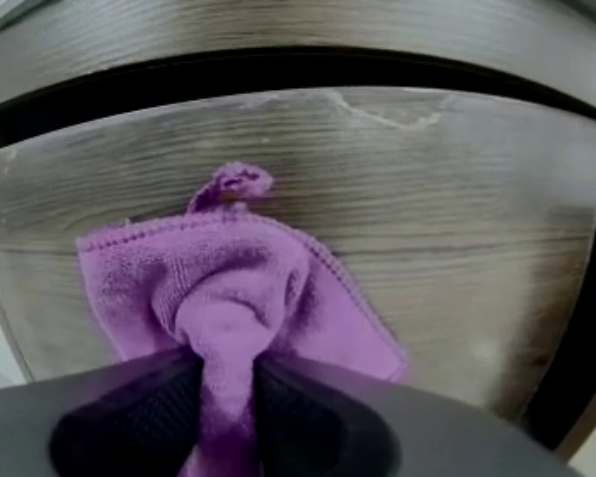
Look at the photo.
What's the z-distance of point (149, 382) from the camera?
about 65 millimeters
Need depth of point (22, 346) from the camera.
about 115 millimeters
what is distance of the sink cabinet at pixel (358, 195) to the camera
about 92 millimeters
distance from point (22, 346) to the sink cabinet at pixel (358, 195)?
about 242 millimeters
Could you estimate how far point (29, 172) is from the camera?
about 81 millimeters
How far back from the lens is point (58, 14)?
about 61 millimeters
For this image, determine the depth of point (137, 370).
about 70 millimeters
